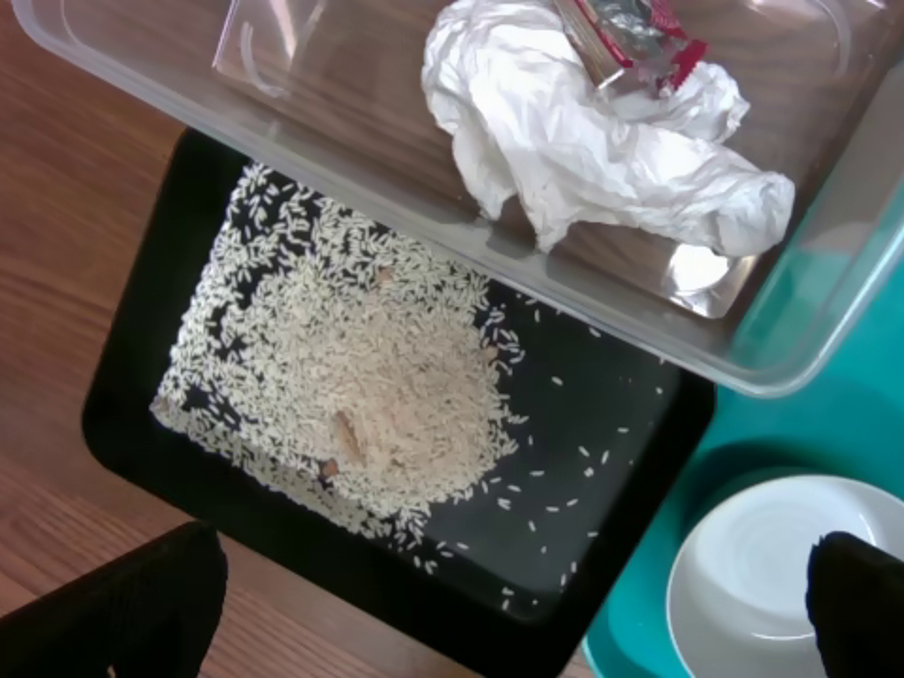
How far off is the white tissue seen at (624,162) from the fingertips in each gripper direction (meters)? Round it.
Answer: I'd say 0.04 meters to the right, 0.03 meters up and 0.18 meters forward.
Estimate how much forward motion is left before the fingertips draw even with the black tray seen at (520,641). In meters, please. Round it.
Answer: Roughly 0.15 meters ahead of the tips.
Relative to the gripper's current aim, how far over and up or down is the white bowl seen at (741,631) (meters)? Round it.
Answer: The move is 0.11 meters to the right and 0.20 meters down.
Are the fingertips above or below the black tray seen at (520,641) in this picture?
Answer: The fingertips appear above the black tray seen at (520,641) in the picture.
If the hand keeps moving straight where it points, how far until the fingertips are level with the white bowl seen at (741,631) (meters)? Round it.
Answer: 0.14 meters in the pointing direction.
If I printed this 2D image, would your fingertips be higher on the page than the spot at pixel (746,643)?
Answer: Yes.
